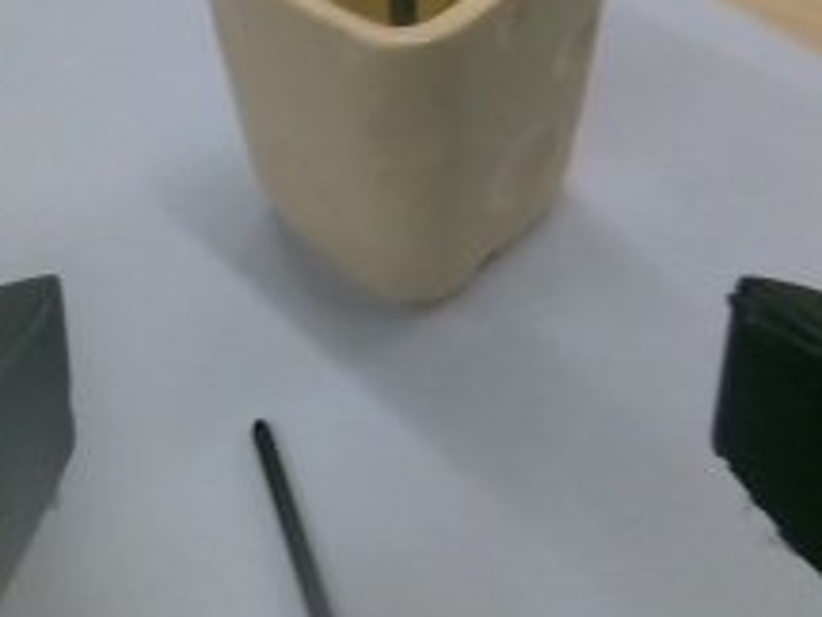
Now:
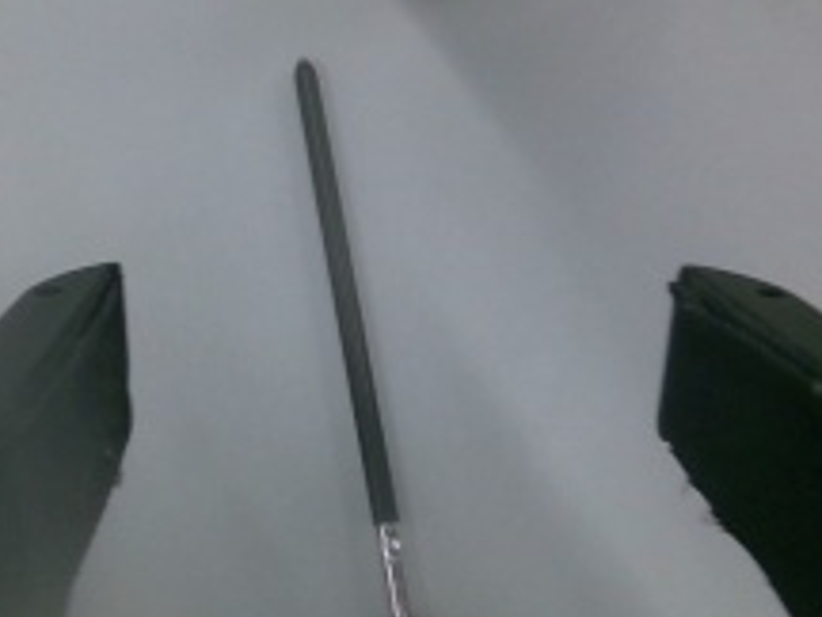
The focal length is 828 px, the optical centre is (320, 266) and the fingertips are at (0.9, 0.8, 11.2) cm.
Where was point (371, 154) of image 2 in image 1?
[327, 492]
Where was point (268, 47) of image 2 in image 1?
[227, 415]
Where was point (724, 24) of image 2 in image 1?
[598, 341]
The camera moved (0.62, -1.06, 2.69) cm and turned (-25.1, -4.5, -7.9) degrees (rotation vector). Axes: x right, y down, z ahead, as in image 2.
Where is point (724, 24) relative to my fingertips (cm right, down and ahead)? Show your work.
Match in image 1: (598, 341)
Lens distortion: small, but there's too little parallax to triangulate reliably
Estimated depth: about 19.9 cm
Right of the camera = (x - centre x) * depth / focal length = (724 - 320) * 19.9 / 828 = 9.7 cm
Down from the camera = (y - centre y) * depth / focal length = (24 - 266) * 19.9 / 828 = -5.8 cm
Offset = (right, down, depth) - fingertips = (9.7, -5.8, 19.9) - (0.9, 0.8, 11.2) = (8.8, -6.6, 8.7) cm
Between the fingers? no
